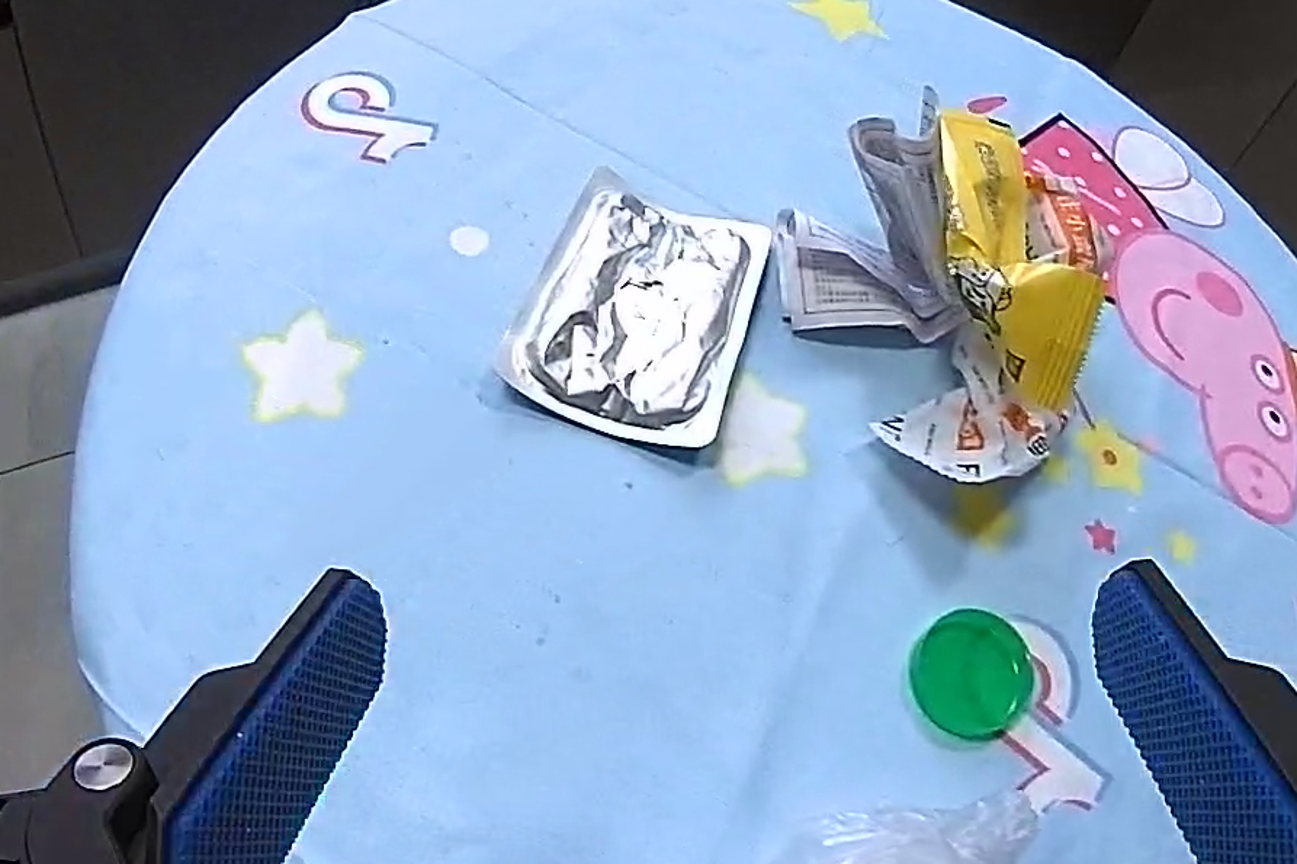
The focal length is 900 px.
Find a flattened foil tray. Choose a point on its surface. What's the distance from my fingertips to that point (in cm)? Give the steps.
Where the fingertips would meet: pixel (746, 569), depth ≈ 13.1 cm
Flattened foil tray: pixel (639, 314), depth ≈ 27.2 cm
Ahead = object depth - fingertip depth = 27.2 - 13.1 = 14.1 cm
Right of the fingertips ≈ -3.3 cm
Down from the fingertips ≈ -4.2 cm
Straight-line distance = √(ahead² + right² + down²) = √(14.1² + (-3.3)² + (-4.2)²) = 15.1 cm
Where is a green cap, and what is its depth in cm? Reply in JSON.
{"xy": [969, 680], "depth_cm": 23.1}
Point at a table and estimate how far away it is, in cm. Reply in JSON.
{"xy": [509, 641], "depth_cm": 20.8}
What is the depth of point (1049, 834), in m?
0.211
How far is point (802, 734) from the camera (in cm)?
21.4
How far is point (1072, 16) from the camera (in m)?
1.379
